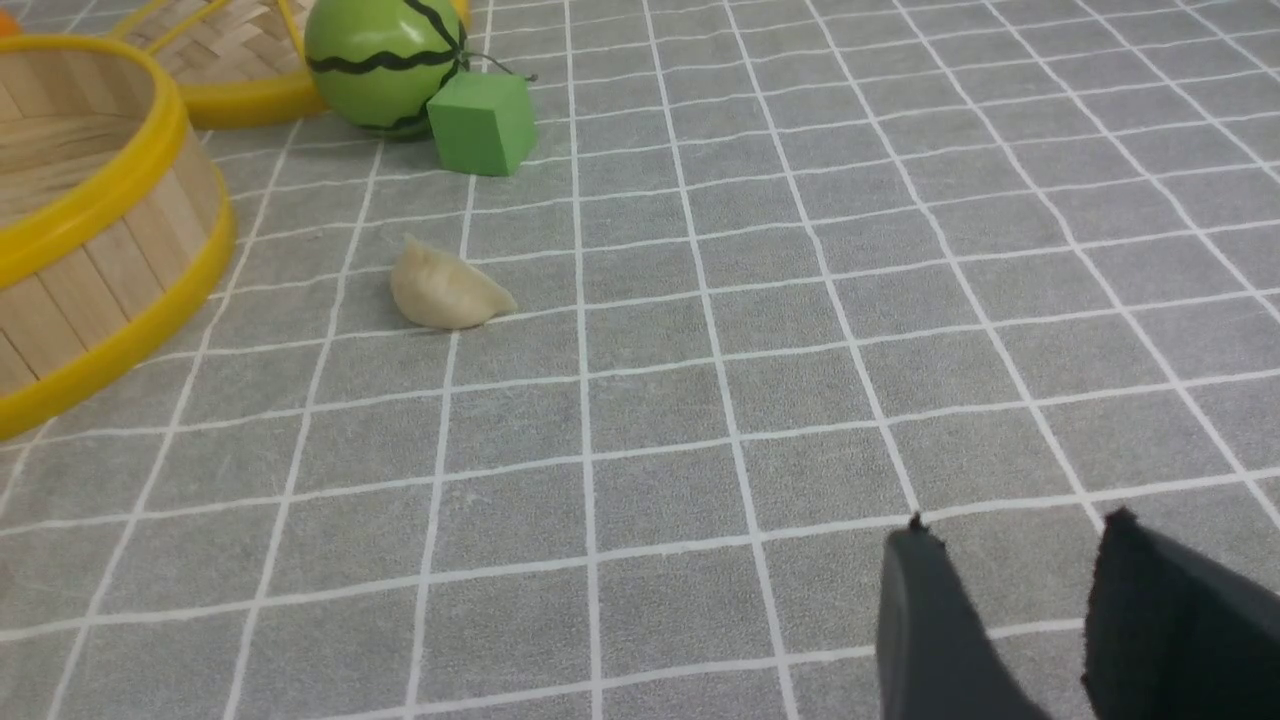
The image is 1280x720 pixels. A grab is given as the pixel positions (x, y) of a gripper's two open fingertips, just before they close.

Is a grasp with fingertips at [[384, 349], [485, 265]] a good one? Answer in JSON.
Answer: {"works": true}

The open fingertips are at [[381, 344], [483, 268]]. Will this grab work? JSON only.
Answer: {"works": true}

